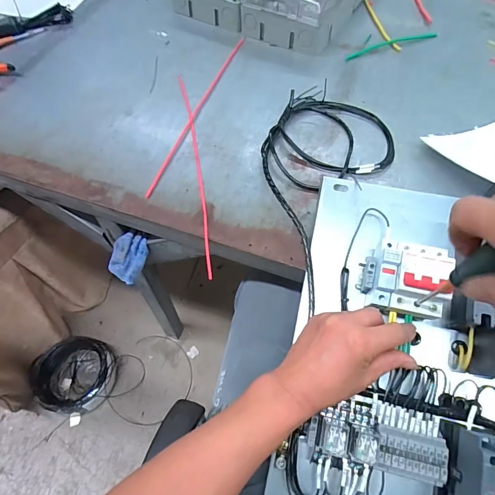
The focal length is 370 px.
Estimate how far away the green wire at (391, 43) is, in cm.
74.3
